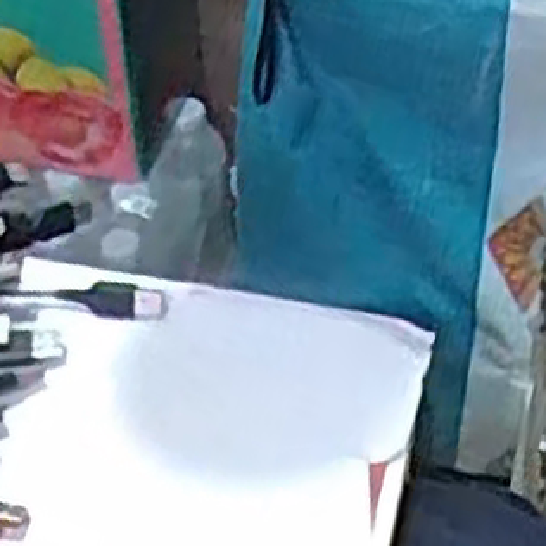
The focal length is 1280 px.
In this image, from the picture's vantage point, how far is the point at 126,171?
3.389 feet

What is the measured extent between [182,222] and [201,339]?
1.602 ft

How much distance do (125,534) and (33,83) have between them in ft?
1.865

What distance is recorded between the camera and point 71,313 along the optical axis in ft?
1.835

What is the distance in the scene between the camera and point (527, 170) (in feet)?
2.670

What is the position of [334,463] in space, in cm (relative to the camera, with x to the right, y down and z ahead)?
(2.4, 7.4, 50.0)

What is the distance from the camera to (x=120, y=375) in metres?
0.537

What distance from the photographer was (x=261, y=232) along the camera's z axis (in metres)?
0.890

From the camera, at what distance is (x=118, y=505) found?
1.624 feet

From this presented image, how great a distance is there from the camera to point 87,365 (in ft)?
1.776

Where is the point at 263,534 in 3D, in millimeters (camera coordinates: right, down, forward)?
(-3, 97, 482)

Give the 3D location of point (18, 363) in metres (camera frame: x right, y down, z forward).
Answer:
(-0.106, 0.037, 0.536)

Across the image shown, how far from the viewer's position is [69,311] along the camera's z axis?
55.9cm

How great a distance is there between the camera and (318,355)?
1.792 feet

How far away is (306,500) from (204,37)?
2.164ft

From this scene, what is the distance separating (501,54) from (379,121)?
0.099 meters
